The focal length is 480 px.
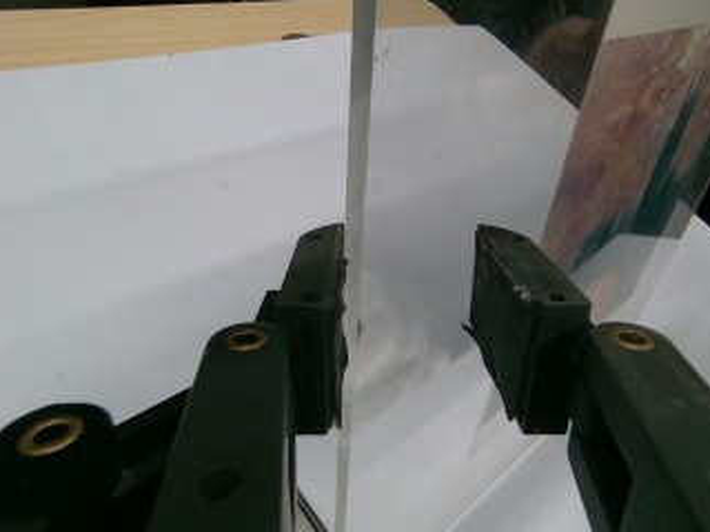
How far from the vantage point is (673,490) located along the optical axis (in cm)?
4.9

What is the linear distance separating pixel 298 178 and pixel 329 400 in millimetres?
283

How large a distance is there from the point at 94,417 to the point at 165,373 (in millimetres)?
198

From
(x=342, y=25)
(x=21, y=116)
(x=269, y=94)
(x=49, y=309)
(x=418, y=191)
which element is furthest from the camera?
(x=342, y=25)

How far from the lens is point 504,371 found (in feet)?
0.29

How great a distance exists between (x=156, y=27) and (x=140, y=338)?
30.1cm

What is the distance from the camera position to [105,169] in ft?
1.02

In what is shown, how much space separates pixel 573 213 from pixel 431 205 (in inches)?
3.26

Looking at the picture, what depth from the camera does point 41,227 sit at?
276mm

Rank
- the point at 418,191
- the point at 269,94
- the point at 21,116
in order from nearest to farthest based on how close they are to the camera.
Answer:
the point at 418,191
the point at 21,116
the point at 269,94

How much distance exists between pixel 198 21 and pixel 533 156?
1.382 ft

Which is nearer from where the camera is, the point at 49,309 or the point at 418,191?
the point at 418,191

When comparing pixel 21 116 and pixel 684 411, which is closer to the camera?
pixel 684 411

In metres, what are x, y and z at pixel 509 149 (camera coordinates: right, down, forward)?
(0.037, -0.028, 0.113)

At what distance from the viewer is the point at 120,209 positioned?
0.30 m

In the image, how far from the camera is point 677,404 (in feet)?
0.20

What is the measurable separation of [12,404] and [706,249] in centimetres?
55.9

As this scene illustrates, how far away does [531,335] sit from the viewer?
0.08 metres

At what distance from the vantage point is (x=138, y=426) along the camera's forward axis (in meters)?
0.07

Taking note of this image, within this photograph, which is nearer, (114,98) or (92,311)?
(92,311)

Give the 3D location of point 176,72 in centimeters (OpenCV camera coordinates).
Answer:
(-13.9, -15.1, 38.2)

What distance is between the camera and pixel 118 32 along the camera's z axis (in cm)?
40.5

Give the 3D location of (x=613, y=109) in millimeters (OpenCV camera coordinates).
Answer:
(79, -48, 142)
